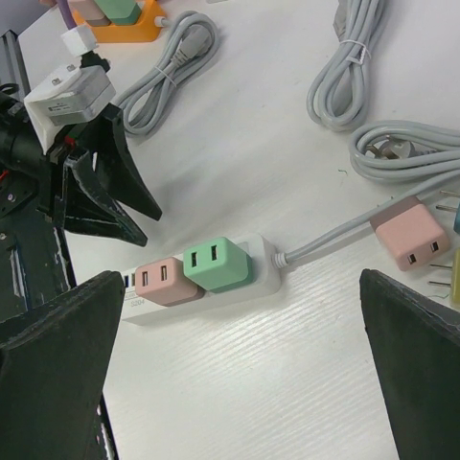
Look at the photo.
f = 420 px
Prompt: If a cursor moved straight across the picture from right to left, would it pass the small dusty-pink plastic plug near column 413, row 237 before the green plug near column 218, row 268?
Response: yes

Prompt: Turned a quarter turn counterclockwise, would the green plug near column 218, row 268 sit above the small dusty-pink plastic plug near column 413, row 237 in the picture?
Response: no

